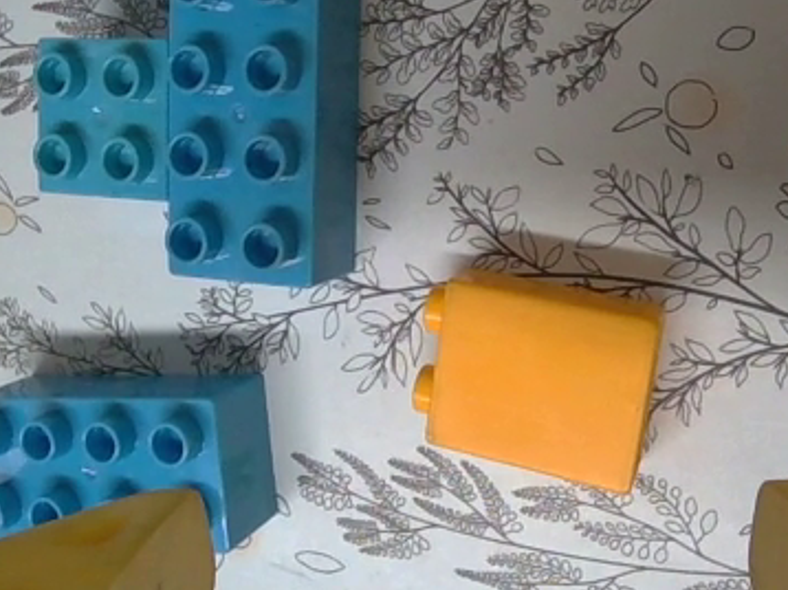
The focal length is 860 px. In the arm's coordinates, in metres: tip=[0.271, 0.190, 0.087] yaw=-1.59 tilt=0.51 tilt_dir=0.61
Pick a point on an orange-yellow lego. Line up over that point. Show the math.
Orange-yellow lego: at (542, 379)
Going straight down, the gripper lands at: (583, 392)
Offset right in the picture ≈ -0.007 m
Offset up in the picture ≈ 0.002 m
Picture right, in the arm's axes = (cos(yaw), sin(yaw)) = (cos(-1.59), sin(-1.59)) = (-0.019, -1.000)
Picture up, in the arm's axes = (-sin(yaw), cos(yaw)) = (1.000, -0.019)
Move = offset right · picture right + offset up · picture up = -0.007 · (-0.019, -1.000) + 0.002 · (1.000, -0.019) = (0.002, 0.007) m
New position = tip + move = (0.271, 0.190) + (0.002, 0.007) = (0.273, 0.197) m
Length of the move = √(0.002² + 0.007²) = 0.007 m
Lined up before moving (within 0.02 m)? 0.007 < 0.02, so yes
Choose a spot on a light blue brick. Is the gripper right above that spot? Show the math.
Light blue brick: at (113, 452)
Going straight down, the gripper lands at: (583, 392)
Offset right in the picture ≈ -0.096 m
Offset up in the picture ≈ -0.018 m
Picture right, in the arm's axes = (cos(yaw), sin(yaw)) = (cos(-1.59), sin(-1.59)) = (-0.019, -1.000)
Picture up, in the arm's axes = (-sin(yaw), cos(yaw)) = (1.000, -0.019)
Move = offset right · picture right + offset up · picture up = -0.096 · (-0.019, -1.000) + (-0.018) · (1.000, -0.019) = (-0.016, 0.096) m
New position = tip + move = (0.271, 0.190) + (-0.016, 0.096) = (0.255, 0.286) m
Length of the move = √((-0.016)² + 0.096²) = 0.097 m
Lined up (within 0.02 m)? 0.097 ≥ 0.02, so no
